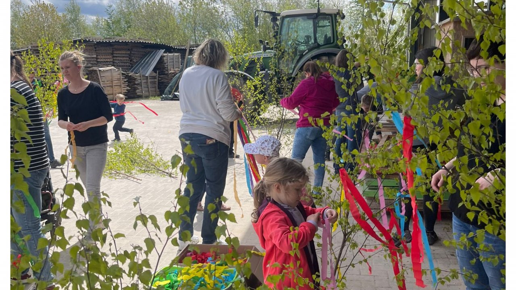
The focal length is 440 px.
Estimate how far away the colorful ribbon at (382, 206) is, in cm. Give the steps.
Opposite edges: (378, 177), (385, 228)
Actual span across the view: about 34.3 cm
Span in pixels = sqrt((385 - 378)^2 + (228 - 177)^2) = 51 px
Distance from the camera = focal length * actual span / span in pixels = 440 * 34.3 / 51 = 295.9 cm
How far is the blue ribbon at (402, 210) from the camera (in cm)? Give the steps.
Opposite edges: (404, 194), (402, 232)
Actual span across the view: about 23.1 cm
Span in pixels = sqrt((404 - 402)^2 + (232 - 194)^2) = 38 px
Distance from the camera = focal length * actual span / span in pixels = 440 * 23.1 / 38 = 267.5 cm
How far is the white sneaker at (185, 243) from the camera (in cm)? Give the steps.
Opposite edges: (178, 244), (199, 240)
Actual span across the view: about 21.6 cm
Span in pixels = sqrt((199 - 178)^2 + (244 - 240)^2) = 21 px
Distance from the camera = focal length * actual span / span in pixels = 440 * 21.6 / 21 = 452.6 cm
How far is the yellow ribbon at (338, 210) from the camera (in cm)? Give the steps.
Opposite edges: (343, 189), (333, 232)
Actual span across the view: about 26.1 cm
Span in pixels = sqrt((343 - 333)^2 + (232 - 189)^2) = 44 px
Distance from the camera = focal length * actual span / span in pixels = 440 * 26.1 / 44 = 261.0 cm
